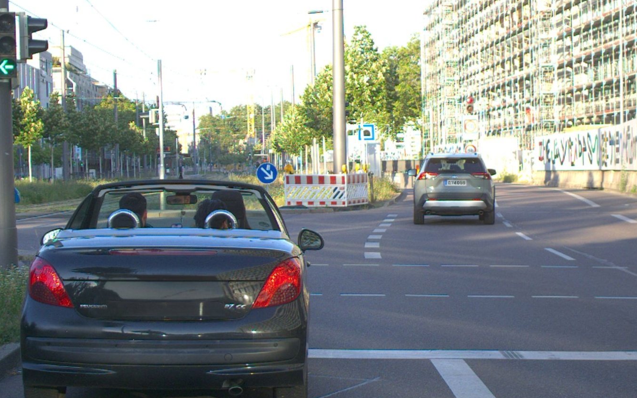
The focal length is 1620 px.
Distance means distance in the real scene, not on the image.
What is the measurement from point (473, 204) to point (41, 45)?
57.4ft

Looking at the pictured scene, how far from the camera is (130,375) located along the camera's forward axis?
9.09 metres

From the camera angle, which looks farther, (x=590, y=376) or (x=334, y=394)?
(x=590, y=376)

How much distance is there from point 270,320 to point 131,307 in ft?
2.59

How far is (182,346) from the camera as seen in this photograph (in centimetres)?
898

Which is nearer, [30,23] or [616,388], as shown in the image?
[616,388]

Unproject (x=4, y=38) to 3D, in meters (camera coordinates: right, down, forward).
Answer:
(-3.87, -1.97, 19.92)

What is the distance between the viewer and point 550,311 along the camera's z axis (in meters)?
16.2

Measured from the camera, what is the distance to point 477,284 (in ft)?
63.6

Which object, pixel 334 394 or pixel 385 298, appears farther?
pixel 385 298

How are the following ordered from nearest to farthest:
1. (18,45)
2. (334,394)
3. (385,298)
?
(334,394) → (385,298) → (18,45)

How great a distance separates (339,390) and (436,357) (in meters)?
1.90

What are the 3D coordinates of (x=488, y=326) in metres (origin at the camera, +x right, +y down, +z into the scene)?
(1.53, 1.14, 14.66)

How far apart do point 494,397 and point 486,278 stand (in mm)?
9814

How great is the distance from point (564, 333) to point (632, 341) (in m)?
0.65

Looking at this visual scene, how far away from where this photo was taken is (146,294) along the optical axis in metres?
9.05

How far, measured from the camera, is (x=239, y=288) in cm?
911

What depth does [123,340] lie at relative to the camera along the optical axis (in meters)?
8.98

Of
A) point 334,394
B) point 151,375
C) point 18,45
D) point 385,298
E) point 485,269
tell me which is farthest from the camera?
point 485,269

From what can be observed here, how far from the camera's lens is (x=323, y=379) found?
11.2 meters

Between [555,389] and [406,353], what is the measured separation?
6.67ft

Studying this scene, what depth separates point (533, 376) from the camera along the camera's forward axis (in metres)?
11.5

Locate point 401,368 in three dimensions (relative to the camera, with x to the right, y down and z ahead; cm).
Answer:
(60, 122, 1181)
